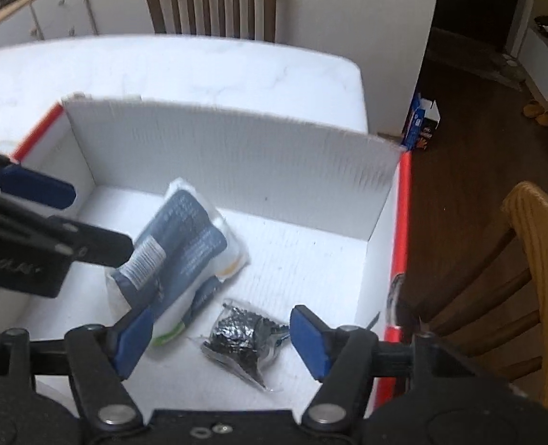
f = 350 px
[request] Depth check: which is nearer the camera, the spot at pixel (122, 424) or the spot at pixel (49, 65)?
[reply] The spot at pixel (122, 424)
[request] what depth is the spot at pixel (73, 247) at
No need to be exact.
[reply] 13 centimetres
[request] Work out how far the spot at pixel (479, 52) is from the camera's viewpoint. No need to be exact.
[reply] 214 centimetres
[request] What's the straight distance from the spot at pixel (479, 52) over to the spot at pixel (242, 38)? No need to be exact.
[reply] 207 centimetres
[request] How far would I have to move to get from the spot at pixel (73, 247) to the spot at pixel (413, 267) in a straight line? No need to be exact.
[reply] 118 centimetres
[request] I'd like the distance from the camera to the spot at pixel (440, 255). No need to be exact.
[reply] 119 centimetres
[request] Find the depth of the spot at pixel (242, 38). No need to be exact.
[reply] 113 centimetres
